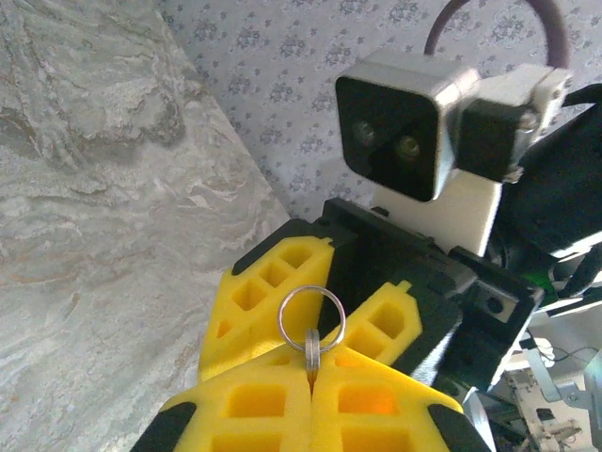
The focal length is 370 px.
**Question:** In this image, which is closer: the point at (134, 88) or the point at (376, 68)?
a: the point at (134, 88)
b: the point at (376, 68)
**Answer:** b

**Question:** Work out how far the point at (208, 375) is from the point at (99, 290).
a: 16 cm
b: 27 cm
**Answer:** b

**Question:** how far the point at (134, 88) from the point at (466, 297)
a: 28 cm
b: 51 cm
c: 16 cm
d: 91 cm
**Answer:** b

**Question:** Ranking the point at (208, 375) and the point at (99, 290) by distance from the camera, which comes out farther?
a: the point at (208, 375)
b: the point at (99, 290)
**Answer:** b

